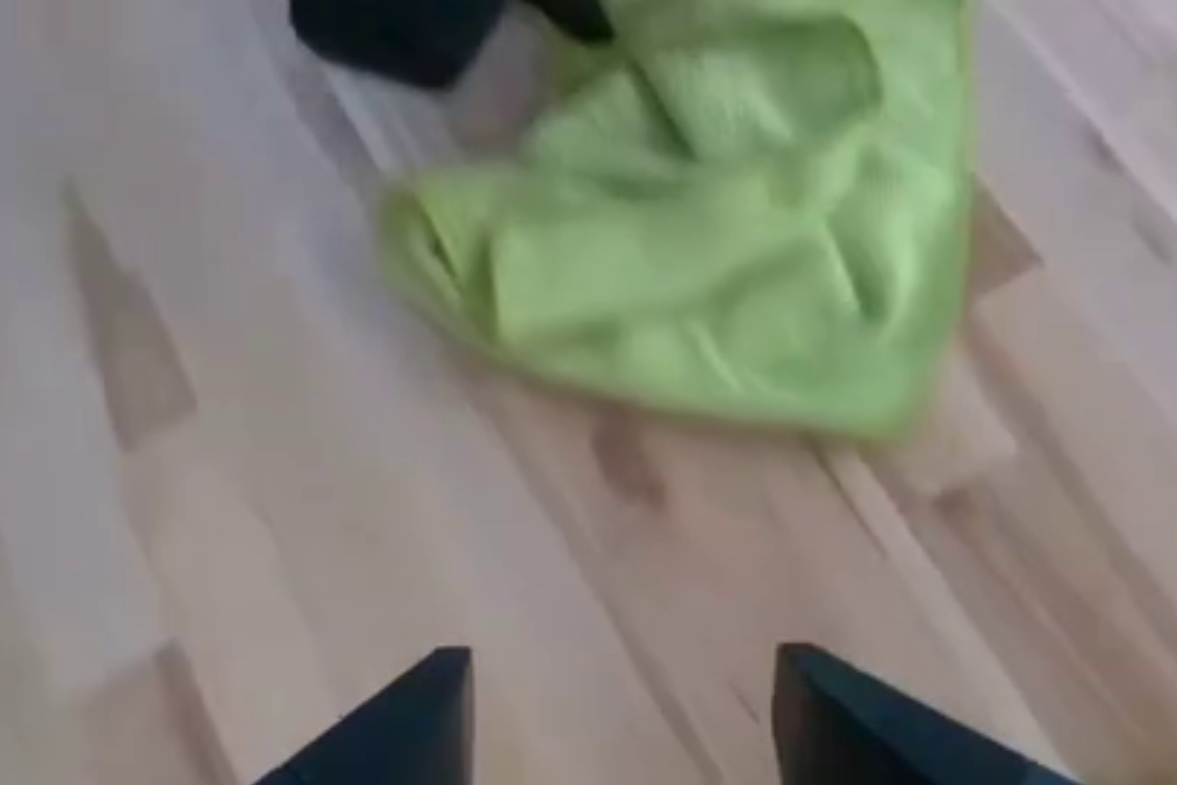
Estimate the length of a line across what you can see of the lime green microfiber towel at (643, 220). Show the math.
True size ≈ 19.6 cm
Edges: (381, 220), (966, 220)
Size in the image = 966 - 381 = 585 px
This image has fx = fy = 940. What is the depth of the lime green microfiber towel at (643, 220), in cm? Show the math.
Distance from the camera = focal length × true size / size in the image = 940 × 19.6 / 585 = 31.5 cm
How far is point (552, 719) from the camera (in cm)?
28.5
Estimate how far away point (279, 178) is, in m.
0.343
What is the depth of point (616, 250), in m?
0.299
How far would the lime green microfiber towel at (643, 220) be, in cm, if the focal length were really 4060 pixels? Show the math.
Distance from the camera = focal length × true size / size in the image = 4060 × 19.6 / 585 = 136.0 cm
